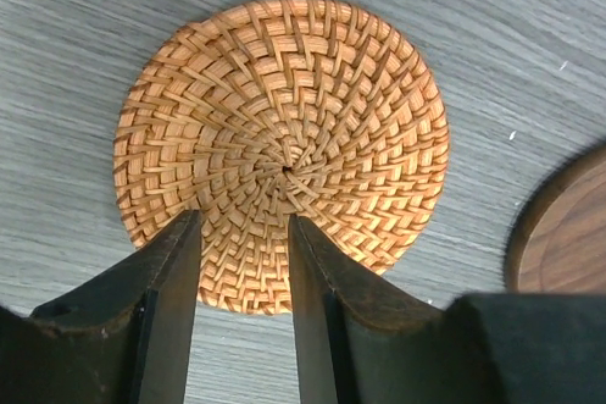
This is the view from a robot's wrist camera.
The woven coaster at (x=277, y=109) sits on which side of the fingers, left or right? Confirmed: right.
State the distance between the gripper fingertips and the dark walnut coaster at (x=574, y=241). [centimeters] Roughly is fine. 13 cm, roughly.
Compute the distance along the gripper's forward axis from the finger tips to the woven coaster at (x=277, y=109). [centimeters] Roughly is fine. It's 2 cm.
